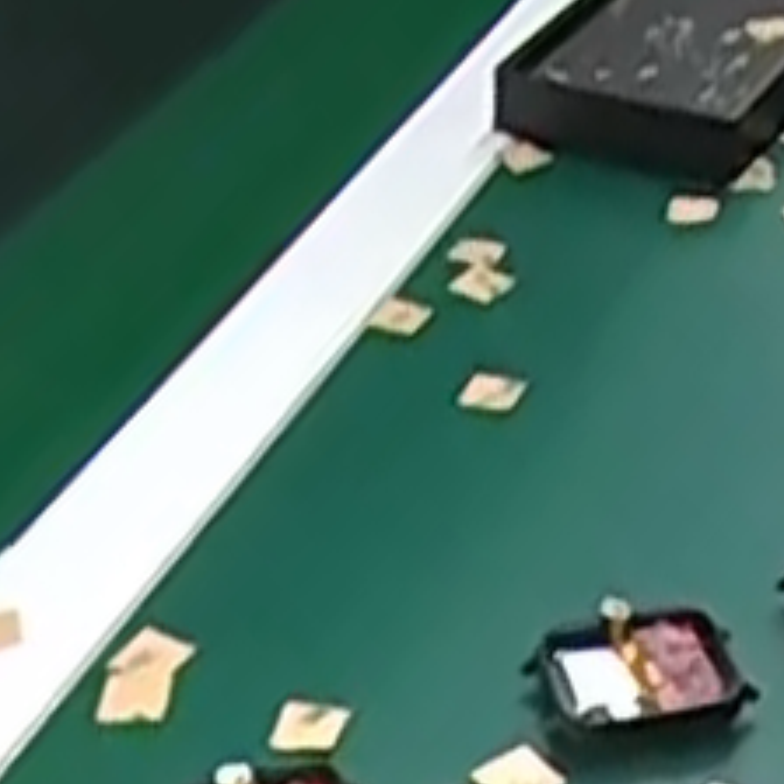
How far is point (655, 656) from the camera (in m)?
0.49
